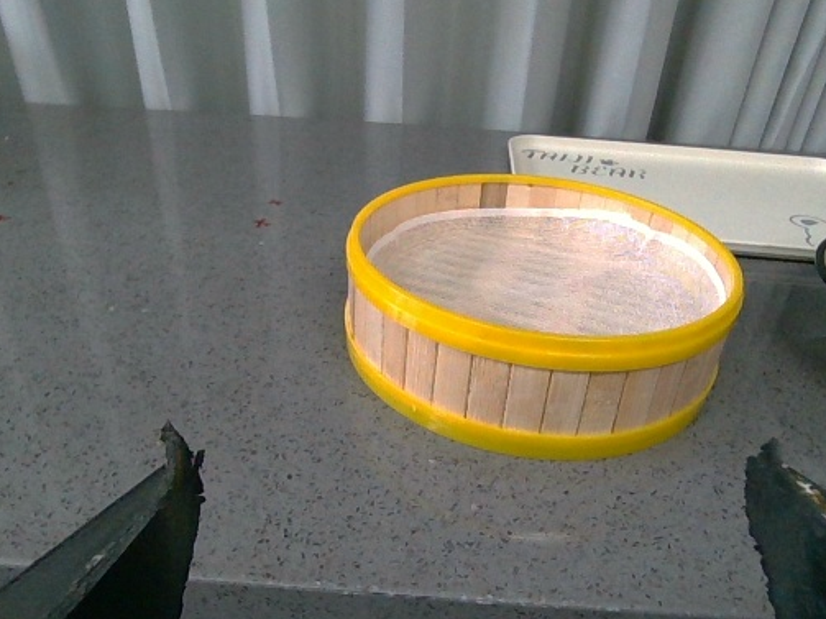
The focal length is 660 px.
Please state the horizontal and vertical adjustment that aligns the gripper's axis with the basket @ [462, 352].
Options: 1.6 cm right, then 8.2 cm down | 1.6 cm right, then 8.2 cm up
1.6 cm right, then 8.2 cm down
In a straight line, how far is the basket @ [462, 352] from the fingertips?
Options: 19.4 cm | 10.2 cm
19.4 cm
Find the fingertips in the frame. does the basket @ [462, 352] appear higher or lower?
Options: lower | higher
higher
